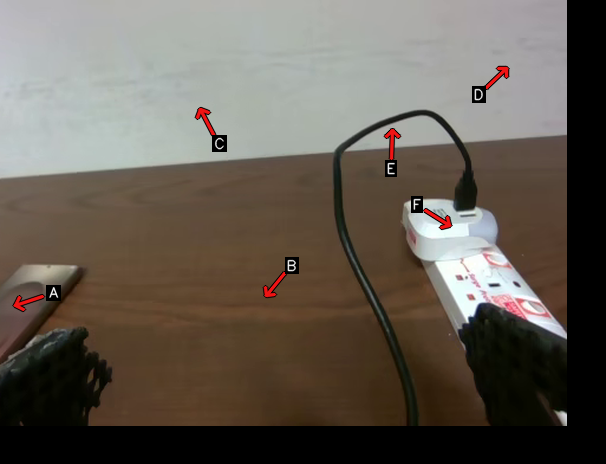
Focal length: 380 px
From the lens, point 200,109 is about 58.4 cm away.
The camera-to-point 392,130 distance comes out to 60.6 cm.
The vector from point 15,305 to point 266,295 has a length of 24.1 cm.
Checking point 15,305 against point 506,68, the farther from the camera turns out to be point 506,68.
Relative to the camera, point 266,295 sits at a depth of 35.4 cm.
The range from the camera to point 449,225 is 32.8 cm.
